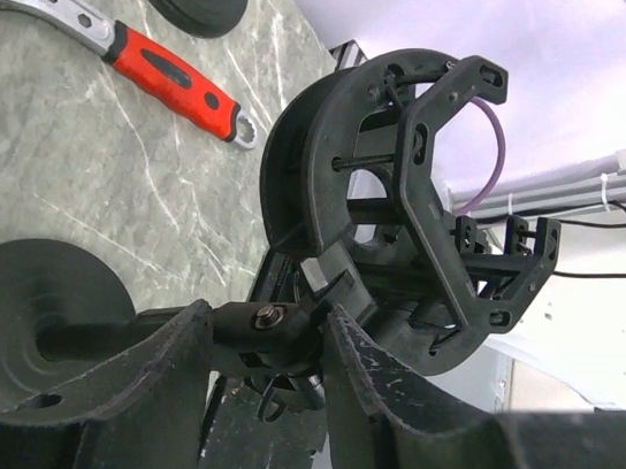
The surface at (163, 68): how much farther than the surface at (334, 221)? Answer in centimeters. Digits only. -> 19.3
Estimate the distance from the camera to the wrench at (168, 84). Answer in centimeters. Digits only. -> 33.2
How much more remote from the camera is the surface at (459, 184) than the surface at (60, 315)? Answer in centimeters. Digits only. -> 44.6
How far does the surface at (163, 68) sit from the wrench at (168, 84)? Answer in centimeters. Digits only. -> 1.0
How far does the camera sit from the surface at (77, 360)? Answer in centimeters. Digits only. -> 23.2
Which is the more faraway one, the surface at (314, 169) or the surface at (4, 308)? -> surface at (4, 308)
